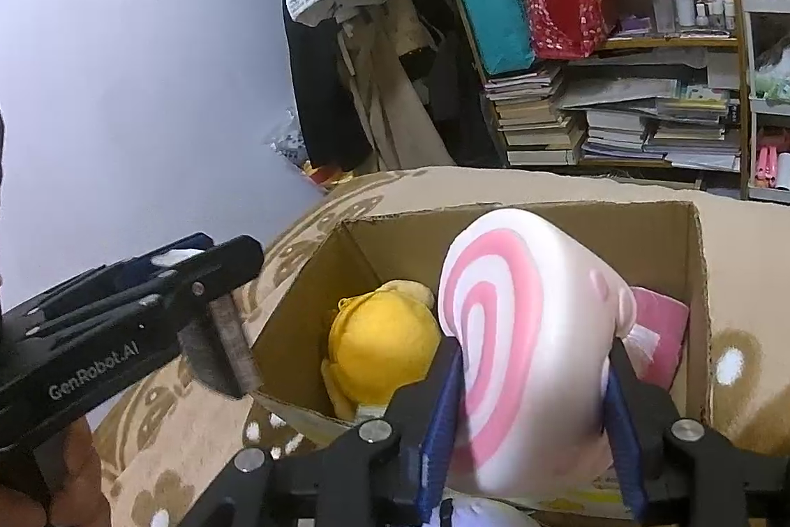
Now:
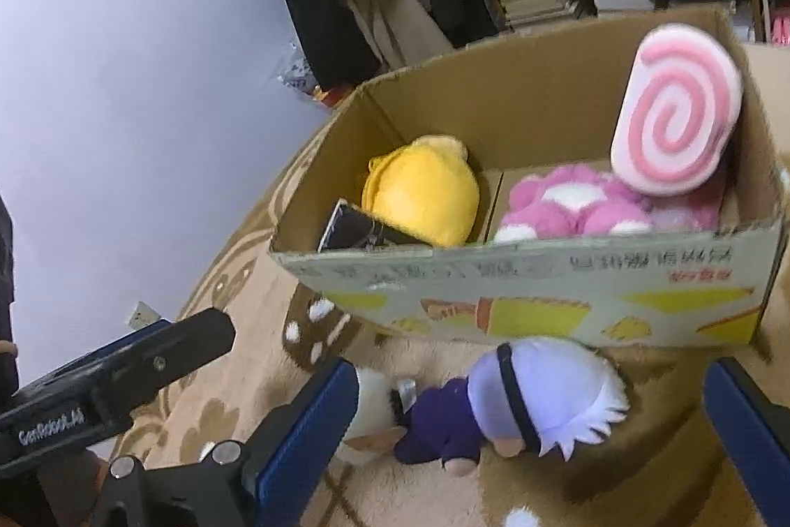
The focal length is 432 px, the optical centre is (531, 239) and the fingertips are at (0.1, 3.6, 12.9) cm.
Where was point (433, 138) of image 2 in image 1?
[403, 283]
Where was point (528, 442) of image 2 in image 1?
out of view
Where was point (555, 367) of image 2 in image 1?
out of view
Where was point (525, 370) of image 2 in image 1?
out of view
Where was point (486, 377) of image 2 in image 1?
out of view
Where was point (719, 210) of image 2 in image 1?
[670, 387]
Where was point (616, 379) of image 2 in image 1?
out of view
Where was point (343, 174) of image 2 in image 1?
[313, 306]
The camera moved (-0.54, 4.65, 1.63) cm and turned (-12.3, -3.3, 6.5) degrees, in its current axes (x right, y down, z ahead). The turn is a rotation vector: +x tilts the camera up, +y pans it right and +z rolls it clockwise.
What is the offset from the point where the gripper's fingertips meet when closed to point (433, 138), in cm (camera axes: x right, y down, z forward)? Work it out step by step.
Same point in image 1: (403, 283)
Lens distortion: too large to triangulate
Estimated depth ≈ 29.9 cm
Right of the camera ≈ -7.0 cm
Down from the camera ≈ -7.2 cm
From the fingertips = (right, down, depth) - fingertips = (-7.0, -7.2, 29.9) - (0.1, 3.6, 12.9) = (-7.1, -10.8, 17.0) cm
Between the fingers? no
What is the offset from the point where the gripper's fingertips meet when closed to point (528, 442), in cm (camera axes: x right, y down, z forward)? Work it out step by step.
Same point in image 1: out of view, so can't triangulate
Estimated depth ≈ 16.7 cm
Right of the camera ≈ -0.1 cm
Down from the camera ≈ 8.5 cm
From the fingertips = (right, down, depth) - fingertips = (-0.1, 8.5, 16.7) - (0.1, 3.6, 12.9) = (-0.2, 4.9, 3.8) cm
Between the fingers? no
